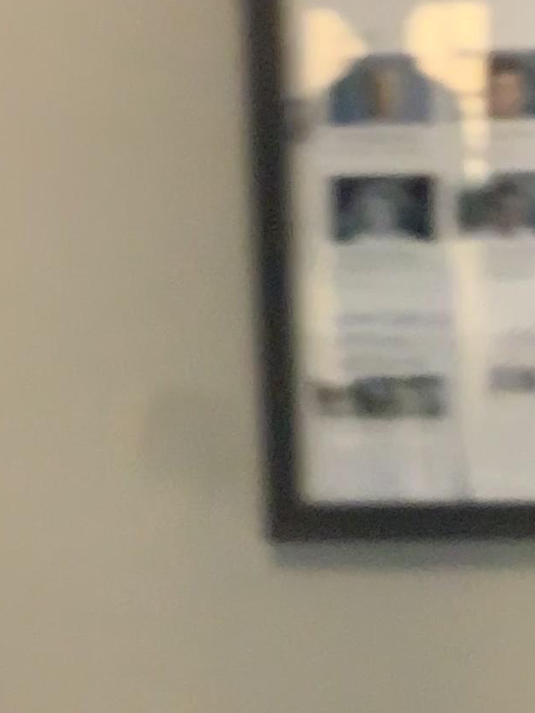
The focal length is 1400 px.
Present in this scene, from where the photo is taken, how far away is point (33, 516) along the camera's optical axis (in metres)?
1.95

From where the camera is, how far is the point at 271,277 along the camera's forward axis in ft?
6.09

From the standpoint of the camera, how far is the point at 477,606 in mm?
1906

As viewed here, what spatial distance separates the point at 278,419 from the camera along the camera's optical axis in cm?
188

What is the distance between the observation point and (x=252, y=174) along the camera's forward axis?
72.3 inches

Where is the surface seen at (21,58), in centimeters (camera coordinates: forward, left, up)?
(183, 31, 38)

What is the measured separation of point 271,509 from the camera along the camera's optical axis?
1903 millimetres

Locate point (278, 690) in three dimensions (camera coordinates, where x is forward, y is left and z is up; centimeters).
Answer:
(197, -2, -47)

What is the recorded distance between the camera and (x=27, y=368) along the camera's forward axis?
6.26ft

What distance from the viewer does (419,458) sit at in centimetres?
186

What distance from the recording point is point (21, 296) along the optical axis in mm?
1888

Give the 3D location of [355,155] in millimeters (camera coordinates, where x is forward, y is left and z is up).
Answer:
(1790, -113, 255)
